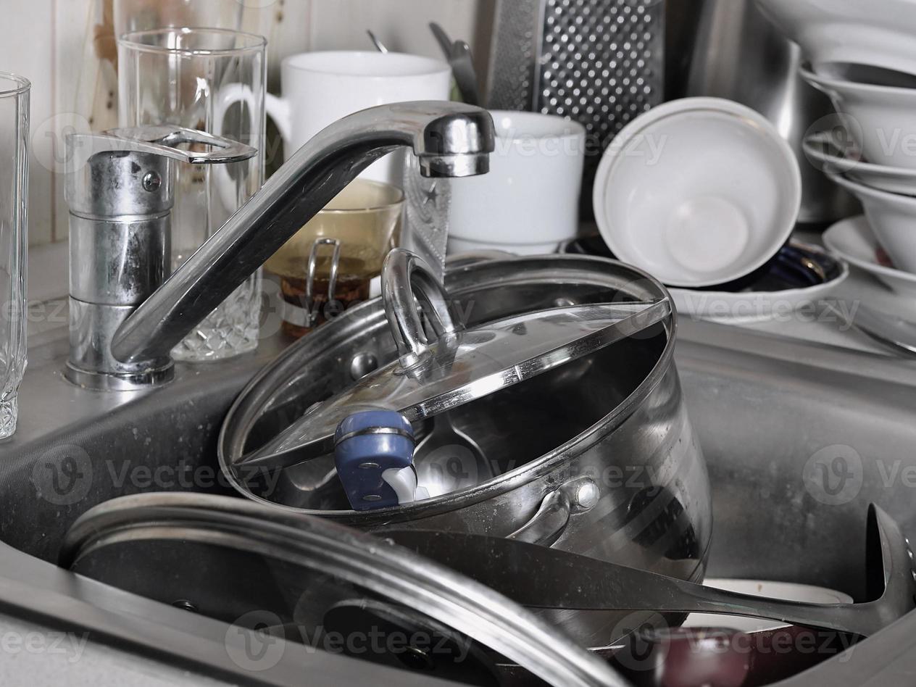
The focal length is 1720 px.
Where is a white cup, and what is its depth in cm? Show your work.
Pixel: (351, 94)
Endpoints: (267, 106), (451, 79)
Size in pixels = sqrt((451 - 267)^2 + (106 - 79)^2) = 186 px
True size: about 10.4 cm
Distance from the camera = focal length * true size / size in pixels = 1720 * 10.4 / 186 = 96.2 cm
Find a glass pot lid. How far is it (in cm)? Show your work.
Pixel: (454, 359)
Endpoints: (235, 465), (669, 301)
Size in pixels = sqrt((669 - 235)^2 + (465 - 301)^2) = 464 px
True size: about 19.7 cm
Distance from the camera = focal length * true size / size in pixels = 1720 * 19.7 / 464 = 73.0 cm
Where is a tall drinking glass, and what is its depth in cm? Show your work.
Pixel: (204, 193)
Endpoints: (188, 28), (230, 354)
Size in pixels = sqrt((230 - 188)^2 + (354 - 28)^2) = 329 px
True size: about 16.0 cm
Distance from the camera = focal length * true size / size in pixels = 1720 * 16.0 / 329 = 83.6 cm
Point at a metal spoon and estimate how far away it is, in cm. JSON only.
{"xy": [660, 590], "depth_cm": 67.4}
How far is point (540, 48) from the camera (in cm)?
113.6
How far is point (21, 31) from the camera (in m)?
0.853
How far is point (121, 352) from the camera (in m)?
0.781
